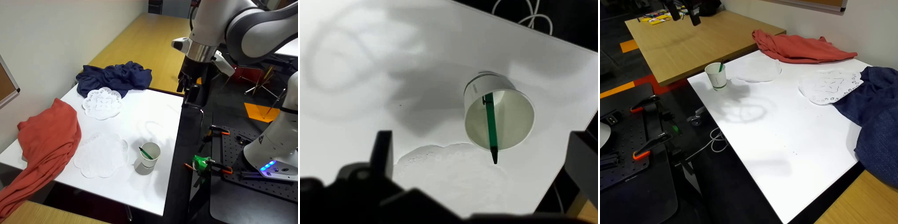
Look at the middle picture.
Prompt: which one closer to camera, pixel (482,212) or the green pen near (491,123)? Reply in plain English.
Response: Looks like the green pen near (491,123).

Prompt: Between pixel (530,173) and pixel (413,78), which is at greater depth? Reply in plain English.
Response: Pixel (530,173), I'd say.

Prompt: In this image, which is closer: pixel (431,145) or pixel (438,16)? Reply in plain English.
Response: Pixel (438,16), I think.

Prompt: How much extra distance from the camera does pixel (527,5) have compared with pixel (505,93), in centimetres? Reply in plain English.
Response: Depth difference is 75.6 cm.

